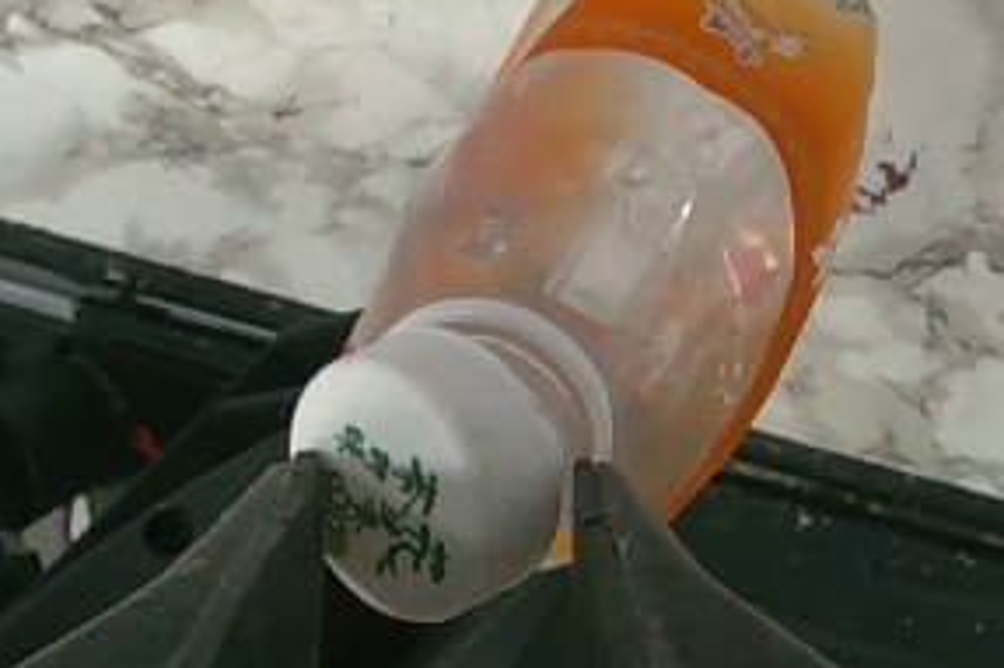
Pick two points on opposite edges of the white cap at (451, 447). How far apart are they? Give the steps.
Actual size ≈ 3.1 cm
Endpoints: (382, 333), (528, 576)
Size in the image = √((528 - 382)² + (576 - 333)²) = 283 px
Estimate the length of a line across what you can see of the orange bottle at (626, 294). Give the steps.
Actual size ≈ 5.7 cm
Endpoints: (432, 175), (772, 383)
Size in the image = √((772 - 432)² + (383 - 175)²) = 399 px
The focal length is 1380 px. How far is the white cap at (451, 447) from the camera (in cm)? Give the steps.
Depth = focal length × actual size / size in the image = 1380 × 3.1 / 283 = 15.1 cm
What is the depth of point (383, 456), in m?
0.148
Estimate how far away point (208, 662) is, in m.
0.090
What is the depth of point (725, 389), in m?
0.189
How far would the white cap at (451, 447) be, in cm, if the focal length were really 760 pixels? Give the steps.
Depth = focal length × actual size / size in the image = 760 × 3.1 / 283 = 8.3 cm
